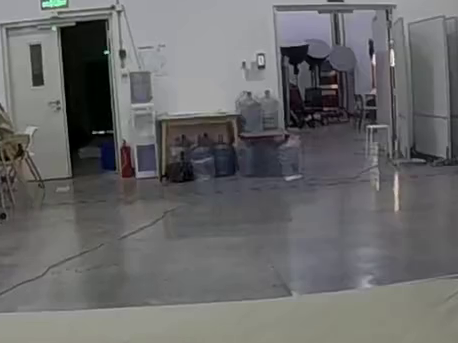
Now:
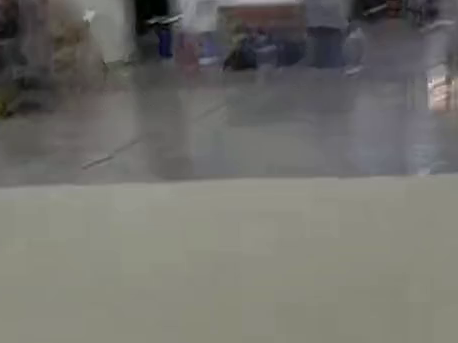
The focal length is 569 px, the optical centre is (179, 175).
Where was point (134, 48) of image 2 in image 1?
[71, 163]
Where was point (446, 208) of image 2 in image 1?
[349, 326]
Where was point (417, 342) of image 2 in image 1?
out of view
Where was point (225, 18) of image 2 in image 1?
[163, 131]
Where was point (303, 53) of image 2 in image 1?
[241, 163]
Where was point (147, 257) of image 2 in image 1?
out of view
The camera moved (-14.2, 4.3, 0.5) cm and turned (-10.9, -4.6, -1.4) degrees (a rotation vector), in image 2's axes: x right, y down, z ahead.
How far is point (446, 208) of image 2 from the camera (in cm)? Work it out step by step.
Same point in image 1: (349, 326)
Lens distortion: too large to triangulate
Depth by eye ≈ 123.2 cm
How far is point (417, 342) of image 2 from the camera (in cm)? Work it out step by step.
Same point in image 1: out of view, so can't triangulate
Depth by eye ≈ 78.1 cm
